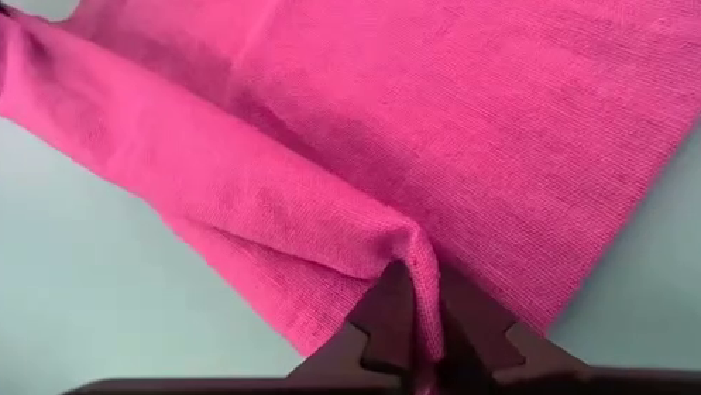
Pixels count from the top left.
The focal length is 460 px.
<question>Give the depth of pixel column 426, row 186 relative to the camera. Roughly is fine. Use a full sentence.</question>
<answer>Pixel column 426, row 186 lies at roughly 13 cm from the camera.</answer>
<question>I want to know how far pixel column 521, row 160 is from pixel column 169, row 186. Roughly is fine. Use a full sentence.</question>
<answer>distance from pixel column 521, row 160 to pixel column 169, row 186 is roughly 11 cm</answer>
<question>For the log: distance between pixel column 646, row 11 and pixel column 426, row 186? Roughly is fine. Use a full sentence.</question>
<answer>distance from pixel column 646, row 11 to pixel column 426, row 186 is roughly 7 cm</answer>
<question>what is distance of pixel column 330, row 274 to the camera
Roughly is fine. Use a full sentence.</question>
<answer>The scene depth at pixel column 330, row 274 is 13 cm.</answer>
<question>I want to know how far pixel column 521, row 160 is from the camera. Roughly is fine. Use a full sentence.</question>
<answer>Pixel column 521, row 160 lies at roughly 12 cm from the camera.</answer>
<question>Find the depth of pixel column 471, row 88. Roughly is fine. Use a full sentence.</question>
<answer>The distance from the camera to pixel column 471, row 88 comes out to 13 cm.</answer>
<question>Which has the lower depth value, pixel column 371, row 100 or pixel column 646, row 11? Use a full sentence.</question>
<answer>Between pixel column 371, row 100 and pixel column 646, row 11, the lens is nearest to pixel column 646, row 11.</answer>
